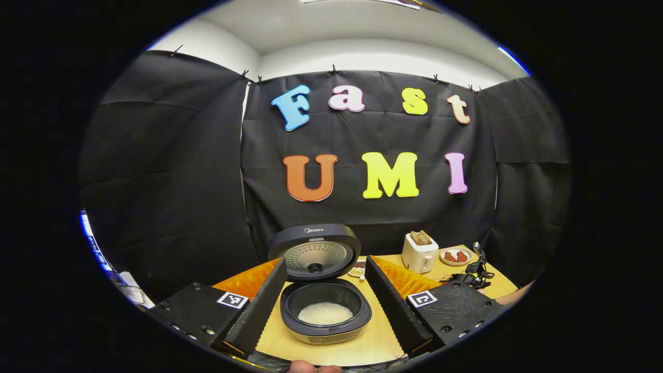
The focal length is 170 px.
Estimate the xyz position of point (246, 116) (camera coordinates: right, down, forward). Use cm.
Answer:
(-57.9, -56.1, 92.5)

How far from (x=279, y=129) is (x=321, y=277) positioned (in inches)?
37.10

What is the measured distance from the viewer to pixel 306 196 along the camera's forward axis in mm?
966

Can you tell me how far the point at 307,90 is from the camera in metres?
0.909

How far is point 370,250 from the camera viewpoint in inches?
37.30

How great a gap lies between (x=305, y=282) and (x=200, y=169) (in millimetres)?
772

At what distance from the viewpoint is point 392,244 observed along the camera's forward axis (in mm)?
939

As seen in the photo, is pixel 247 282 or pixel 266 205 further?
pixel 266 205

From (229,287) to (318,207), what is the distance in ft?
2.918

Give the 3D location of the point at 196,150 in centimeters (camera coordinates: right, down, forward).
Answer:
(-68.8, -22.1, 61.4)

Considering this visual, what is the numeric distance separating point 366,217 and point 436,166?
576mm

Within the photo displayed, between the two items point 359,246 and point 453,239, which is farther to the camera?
point 453,239

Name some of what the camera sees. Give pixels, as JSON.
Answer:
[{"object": "cooker", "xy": [325, 316]}, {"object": "table", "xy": [362, 352]}]

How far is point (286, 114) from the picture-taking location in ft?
3.068

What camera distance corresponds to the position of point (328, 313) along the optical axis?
362 mm

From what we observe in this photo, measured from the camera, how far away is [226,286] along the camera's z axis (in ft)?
0.251

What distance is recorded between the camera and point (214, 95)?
631mm

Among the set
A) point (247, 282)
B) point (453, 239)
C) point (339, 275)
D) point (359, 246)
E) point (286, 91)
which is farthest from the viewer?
point (286, 91)
